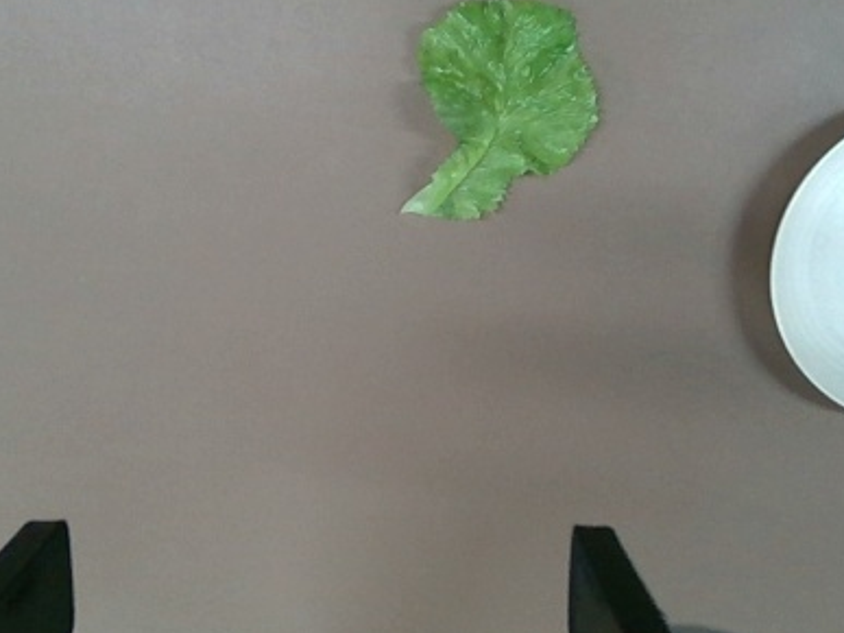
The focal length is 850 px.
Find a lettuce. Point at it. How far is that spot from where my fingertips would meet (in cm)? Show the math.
Where the fingertips would meet: pixel (320, 573), depth ≈ 16.4 cm
Lettuce: pixel (504, 75), depth ≈ 57.4 cm
Ahead = object depth - fingertip depth = 57.4 - 16.4 = 41.0 cm
Right of the fingertips ≈ 10.0 cm
Down from the fingertips ≈ -18.3 cm
Distance = √(ahead² + right² + down²) = √(41.0² + 10.0² + (-18.3)²) = 46.0 cm
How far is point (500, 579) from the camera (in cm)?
65.0
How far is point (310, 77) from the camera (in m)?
0.591
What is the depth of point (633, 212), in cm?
59.5
